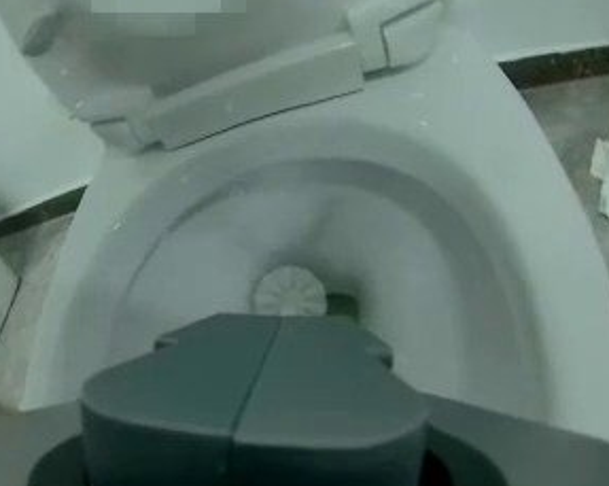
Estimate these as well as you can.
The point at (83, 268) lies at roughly 21.5 centimetres from the camera.
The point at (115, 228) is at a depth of 23.0 centimetres.
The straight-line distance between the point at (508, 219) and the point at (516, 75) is 71.4 centimetres.
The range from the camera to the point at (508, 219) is 14.5 centimetres.
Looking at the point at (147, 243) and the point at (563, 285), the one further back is the point at (147, 243).
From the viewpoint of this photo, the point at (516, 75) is 61.2 centimetres away.
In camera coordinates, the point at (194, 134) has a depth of 24.1 centimetres.
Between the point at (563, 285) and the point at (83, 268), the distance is 29.8 centimetres.
